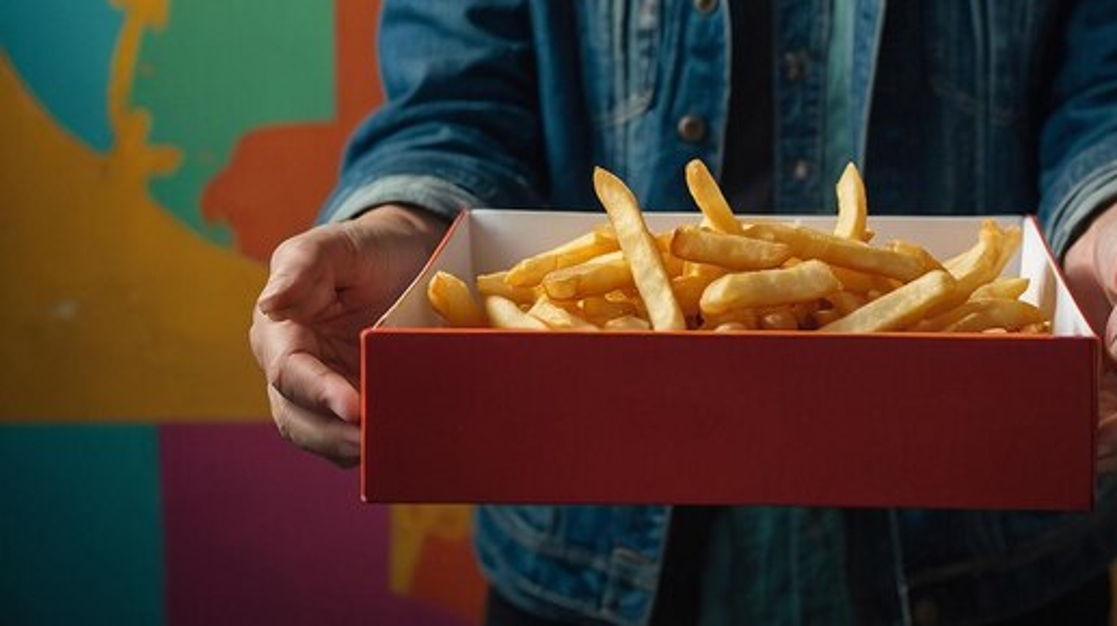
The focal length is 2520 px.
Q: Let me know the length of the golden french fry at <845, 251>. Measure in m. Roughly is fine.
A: I'd say 0.09 m.
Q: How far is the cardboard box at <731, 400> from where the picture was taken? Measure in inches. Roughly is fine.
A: 45 in from the camera.
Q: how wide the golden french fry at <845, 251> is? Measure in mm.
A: roughly 13 mm
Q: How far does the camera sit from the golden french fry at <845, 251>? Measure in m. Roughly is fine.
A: The golden french fry at <845, 251> sits about 1.25 m away.
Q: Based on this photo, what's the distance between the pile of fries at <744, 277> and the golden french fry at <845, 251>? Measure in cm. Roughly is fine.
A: Estimated: 8 cm.
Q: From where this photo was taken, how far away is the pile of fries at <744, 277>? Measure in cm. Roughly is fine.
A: That's 118 cm.
